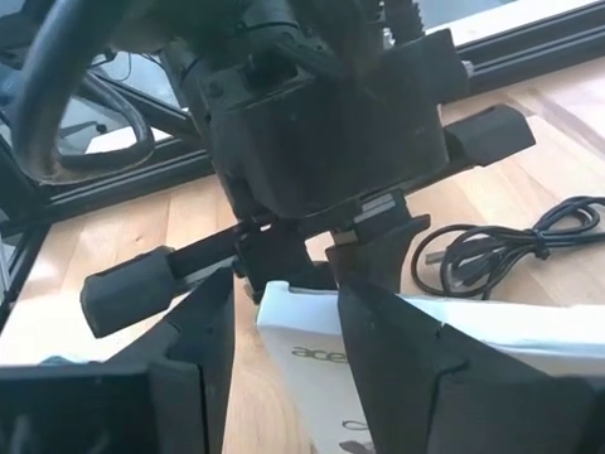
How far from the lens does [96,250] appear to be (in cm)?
35.3

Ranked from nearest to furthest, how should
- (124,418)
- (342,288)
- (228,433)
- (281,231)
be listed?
1. (124,418)
2. (342,288)
3. (281,231)
4. (228,433)

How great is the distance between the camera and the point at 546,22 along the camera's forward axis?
0.44 m

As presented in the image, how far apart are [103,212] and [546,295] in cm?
37.3

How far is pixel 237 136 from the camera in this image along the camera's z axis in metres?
0.11

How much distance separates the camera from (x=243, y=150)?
4.25 inches

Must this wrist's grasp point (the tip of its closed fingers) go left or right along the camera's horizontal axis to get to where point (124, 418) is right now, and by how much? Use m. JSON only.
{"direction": "left", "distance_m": 0.016}

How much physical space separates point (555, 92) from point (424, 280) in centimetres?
23.8

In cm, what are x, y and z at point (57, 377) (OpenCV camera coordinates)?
(-2.1, 1.3, 3.4)

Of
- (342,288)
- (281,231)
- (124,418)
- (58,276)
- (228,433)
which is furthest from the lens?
(58,276)

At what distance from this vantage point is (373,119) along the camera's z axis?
102 mm

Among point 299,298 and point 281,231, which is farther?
point 281,231

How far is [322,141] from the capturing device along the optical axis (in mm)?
101

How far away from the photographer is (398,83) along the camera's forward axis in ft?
0.33

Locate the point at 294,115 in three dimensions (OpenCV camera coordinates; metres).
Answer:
(-0.002, -0.027, 0.098)

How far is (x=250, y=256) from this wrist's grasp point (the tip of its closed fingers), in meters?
0.04

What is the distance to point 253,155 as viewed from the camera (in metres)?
0.10

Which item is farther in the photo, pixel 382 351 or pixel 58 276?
pixel 58 276

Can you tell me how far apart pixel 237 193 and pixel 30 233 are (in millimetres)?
353

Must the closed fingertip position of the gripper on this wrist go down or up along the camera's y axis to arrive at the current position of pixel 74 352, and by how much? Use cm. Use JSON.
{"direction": "down", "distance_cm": 6.9}

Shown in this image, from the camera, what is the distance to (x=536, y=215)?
0.28 meters

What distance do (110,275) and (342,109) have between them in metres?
0.09

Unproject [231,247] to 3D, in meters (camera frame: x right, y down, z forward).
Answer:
(-0.026, 0.008, 0.148)

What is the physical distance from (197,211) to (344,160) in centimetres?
28.0

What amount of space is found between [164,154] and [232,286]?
355mm

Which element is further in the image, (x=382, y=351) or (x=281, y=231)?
(x=281, y=231)

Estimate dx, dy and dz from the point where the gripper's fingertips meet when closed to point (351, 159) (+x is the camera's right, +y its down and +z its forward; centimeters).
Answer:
(1.2, -3.6, -0.6)
